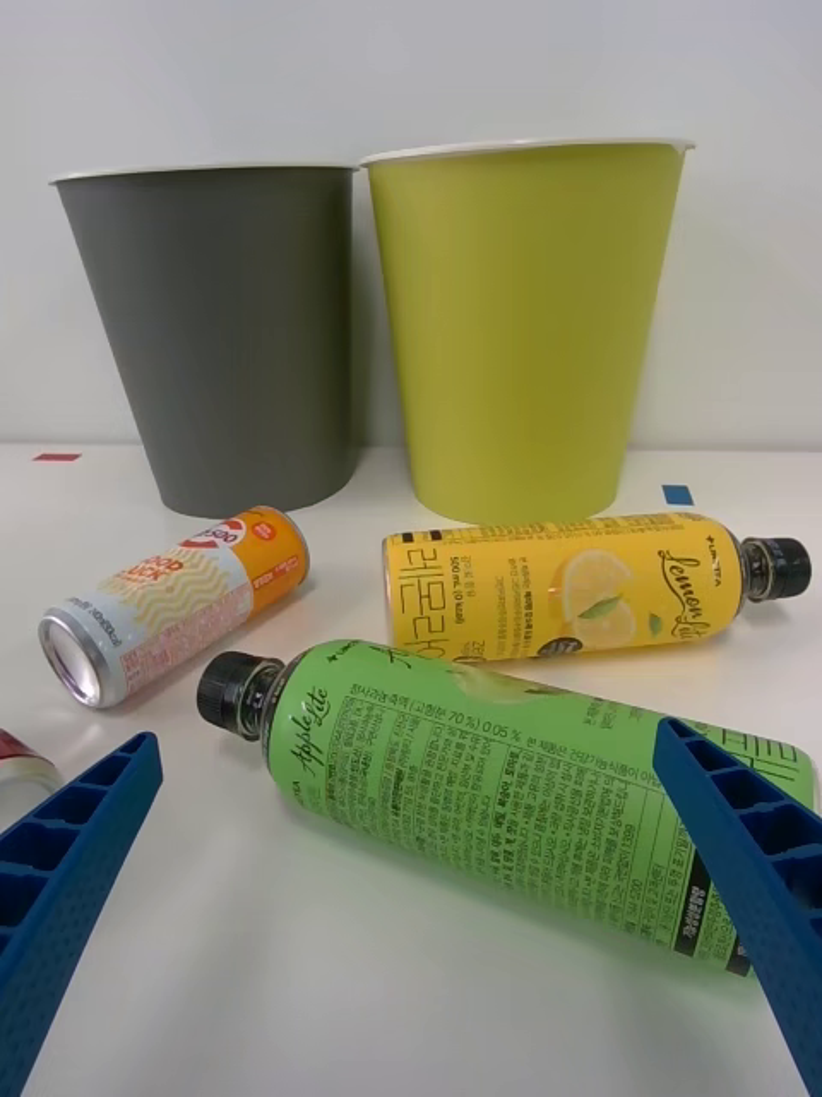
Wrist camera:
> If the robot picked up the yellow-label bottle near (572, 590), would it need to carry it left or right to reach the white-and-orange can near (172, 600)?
left
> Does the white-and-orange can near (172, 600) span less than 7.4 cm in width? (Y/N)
Y
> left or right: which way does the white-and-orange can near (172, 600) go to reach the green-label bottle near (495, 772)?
right
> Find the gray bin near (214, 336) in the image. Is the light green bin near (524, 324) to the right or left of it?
right
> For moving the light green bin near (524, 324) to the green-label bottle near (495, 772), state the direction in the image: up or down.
down
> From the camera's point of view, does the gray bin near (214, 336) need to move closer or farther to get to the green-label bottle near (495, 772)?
closer
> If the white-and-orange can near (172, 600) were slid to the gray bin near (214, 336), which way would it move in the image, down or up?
up
